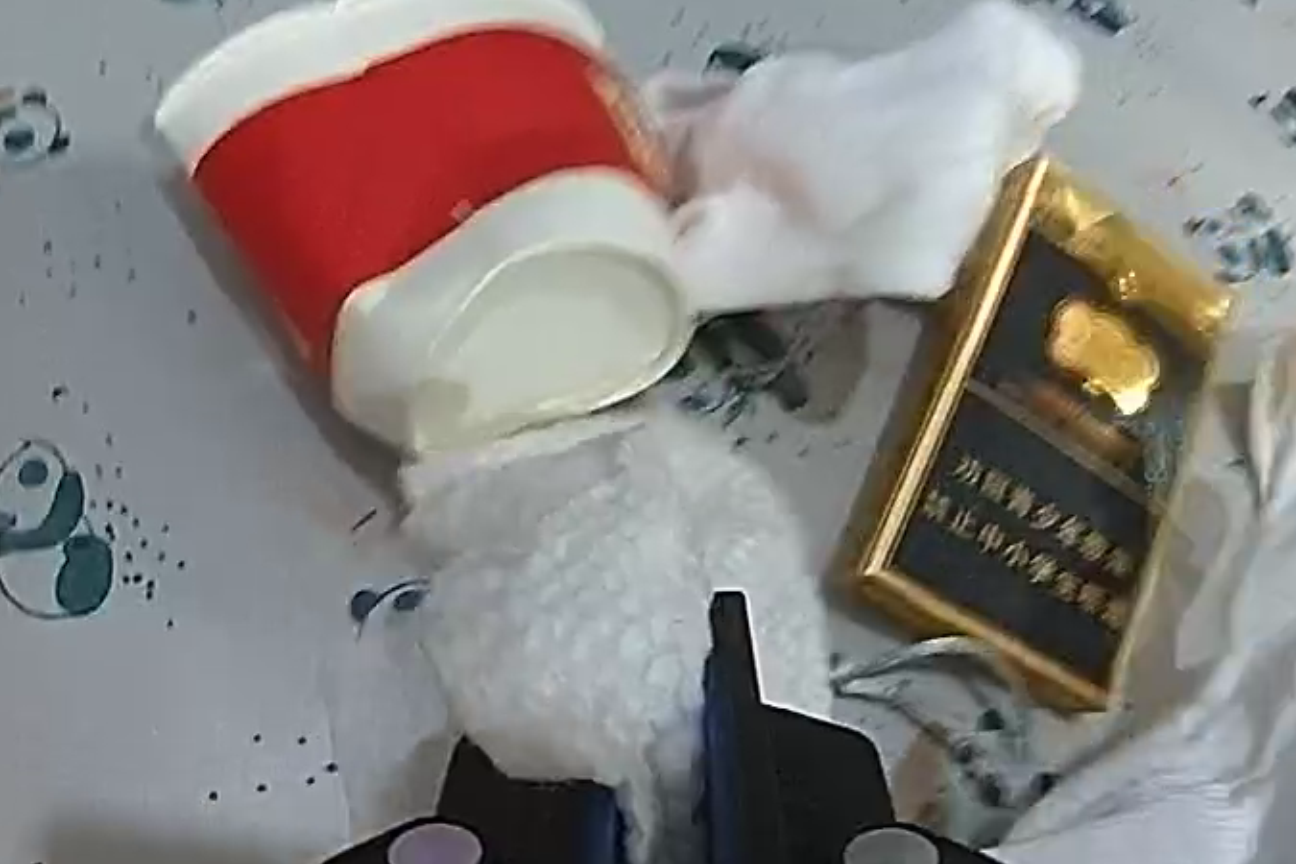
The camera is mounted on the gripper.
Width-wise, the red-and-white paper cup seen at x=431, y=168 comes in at 70 mm.
